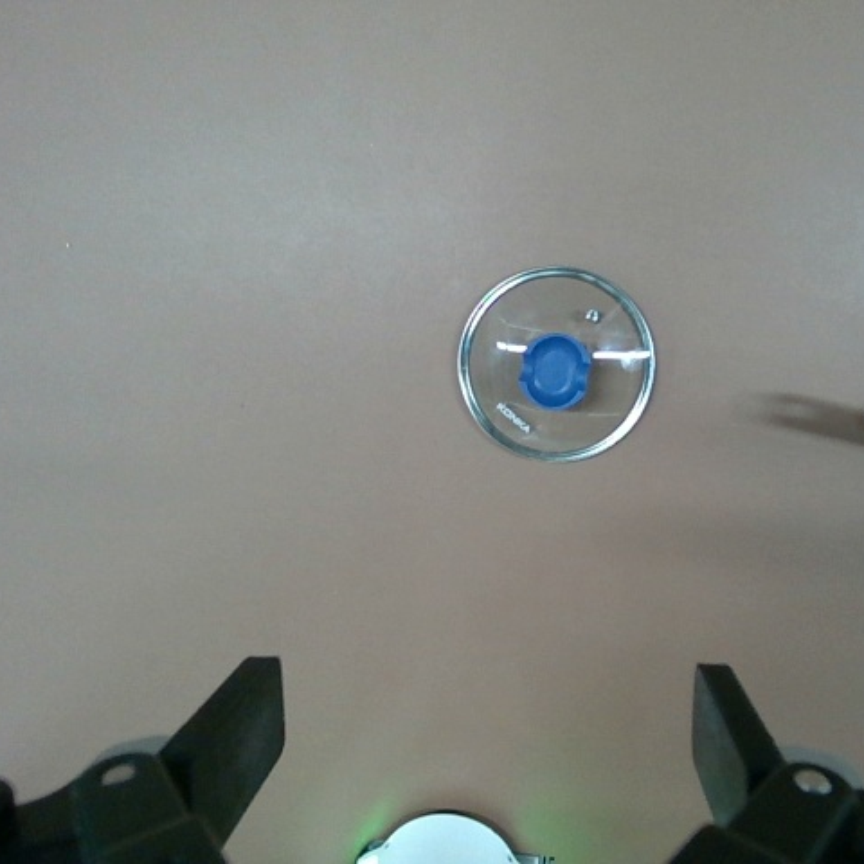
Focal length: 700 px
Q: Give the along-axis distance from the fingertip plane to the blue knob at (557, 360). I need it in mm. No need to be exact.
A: About 410 mm
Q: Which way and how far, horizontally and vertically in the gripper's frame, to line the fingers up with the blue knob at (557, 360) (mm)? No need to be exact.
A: Right 29 mm / up 90 mm
